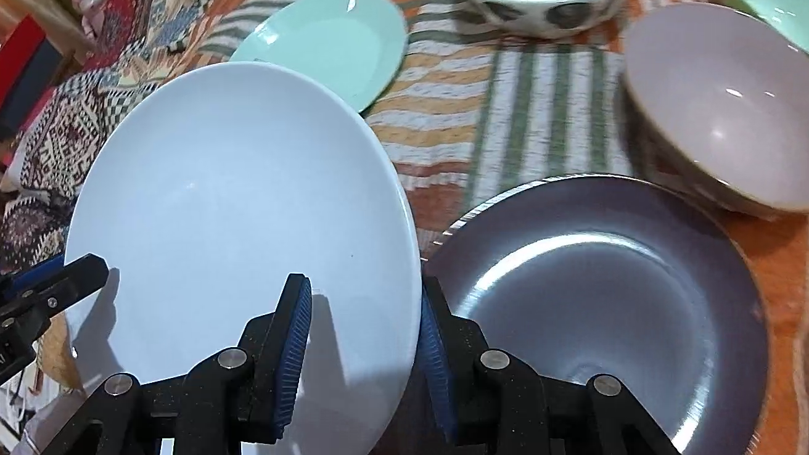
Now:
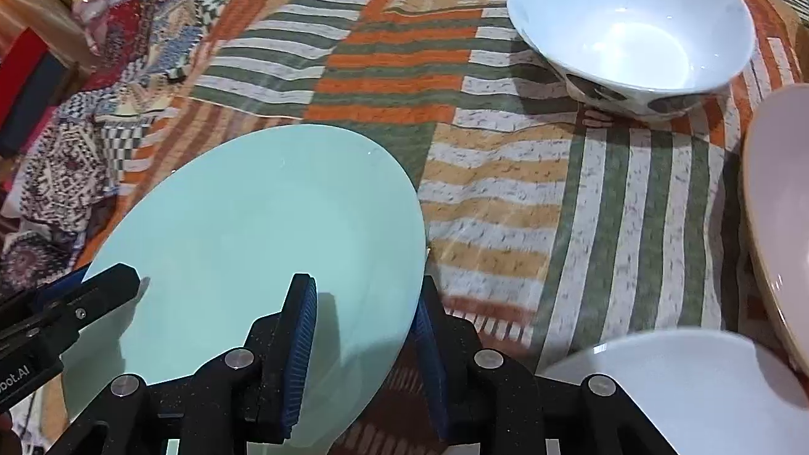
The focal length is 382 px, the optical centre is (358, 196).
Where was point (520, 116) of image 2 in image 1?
[458, 45]
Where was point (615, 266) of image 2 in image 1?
[529, 131]
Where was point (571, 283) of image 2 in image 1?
[493, 143]
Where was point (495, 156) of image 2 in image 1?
[435, 69]
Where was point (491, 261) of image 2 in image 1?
[434, 137]
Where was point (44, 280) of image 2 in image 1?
[44, 236]
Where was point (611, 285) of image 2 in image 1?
[527, 143]
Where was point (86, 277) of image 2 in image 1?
moved
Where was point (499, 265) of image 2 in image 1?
[440, 138]
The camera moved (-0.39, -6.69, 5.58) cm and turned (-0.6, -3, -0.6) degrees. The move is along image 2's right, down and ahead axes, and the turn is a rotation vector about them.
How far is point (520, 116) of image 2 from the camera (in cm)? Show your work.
Match in image 1: (458, 45)
Lens distortion: too large to triangulate
Depth ≈ 19.5 cm
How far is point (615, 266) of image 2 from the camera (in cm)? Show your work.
Match in image 1: (529, 131)
Lens distortion: too large to triangulate
Depth ≈ 13.2 cm
